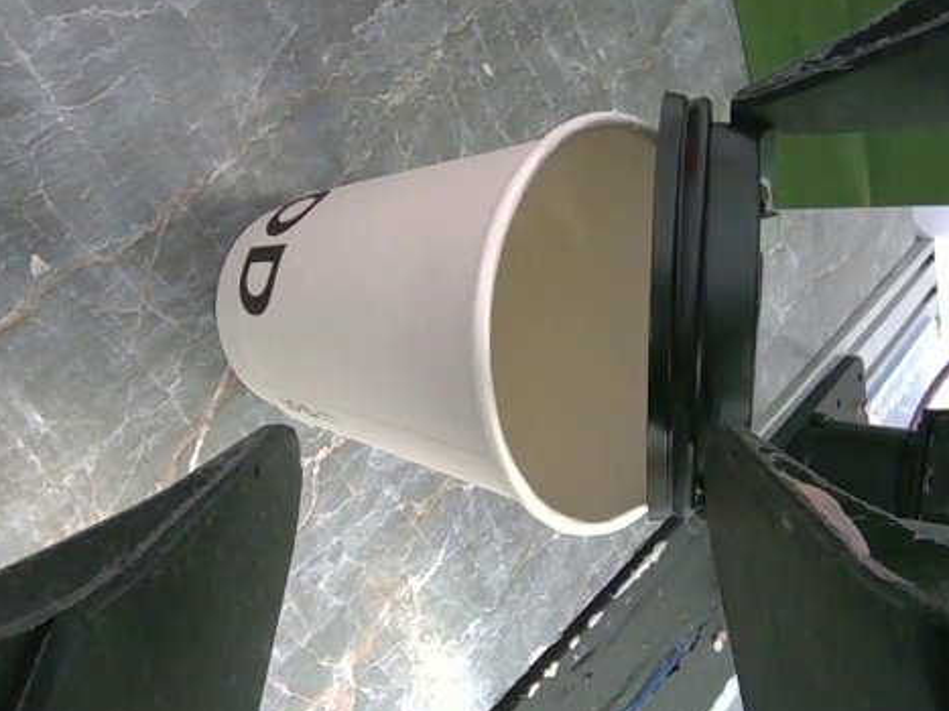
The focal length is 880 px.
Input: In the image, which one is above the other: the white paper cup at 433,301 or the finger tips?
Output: the white paper cup at 433,301
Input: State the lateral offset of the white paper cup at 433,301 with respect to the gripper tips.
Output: left by 0.012 m
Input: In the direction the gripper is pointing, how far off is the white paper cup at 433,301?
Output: approximately 0.028 m
